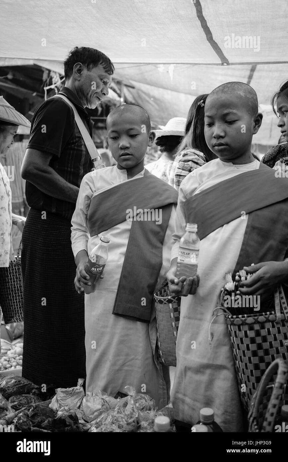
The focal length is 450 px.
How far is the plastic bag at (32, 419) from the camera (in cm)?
224.6
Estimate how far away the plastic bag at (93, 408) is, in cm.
225.0
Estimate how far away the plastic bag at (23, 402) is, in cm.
257.4
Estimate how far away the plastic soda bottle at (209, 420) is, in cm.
177.6
